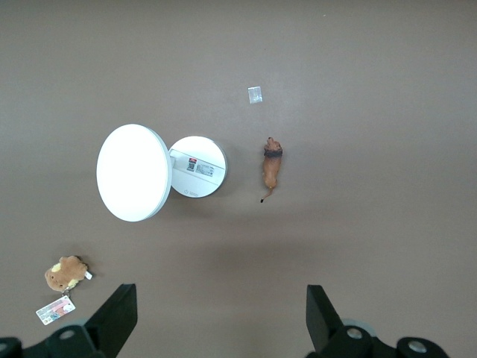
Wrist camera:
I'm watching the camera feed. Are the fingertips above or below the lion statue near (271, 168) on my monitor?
below
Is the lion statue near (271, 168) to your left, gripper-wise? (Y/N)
N
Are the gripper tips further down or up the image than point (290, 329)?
up
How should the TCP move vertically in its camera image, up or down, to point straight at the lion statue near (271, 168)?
up
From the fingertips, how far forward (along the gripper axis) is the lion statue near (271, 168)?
36.3 cm
